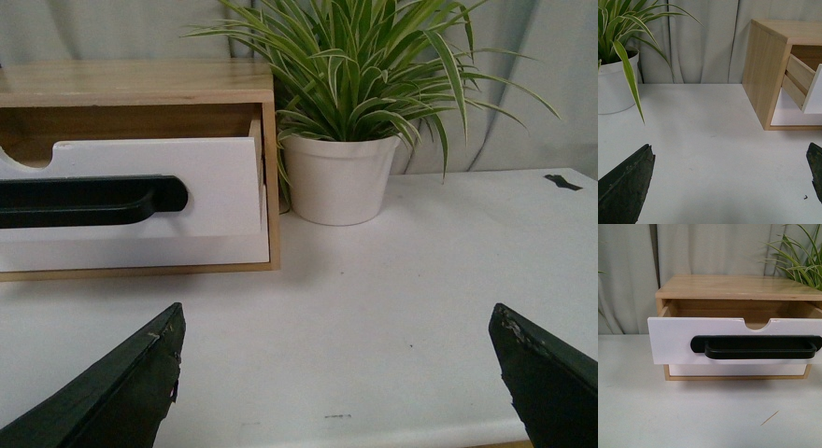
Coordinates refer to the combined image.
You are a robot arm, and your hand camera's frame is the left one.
lateral correction for the plant at 351,88 ... right
the plant at 351,88 ahead of fingertips along the gripper's axis ... 38.9 centimeters
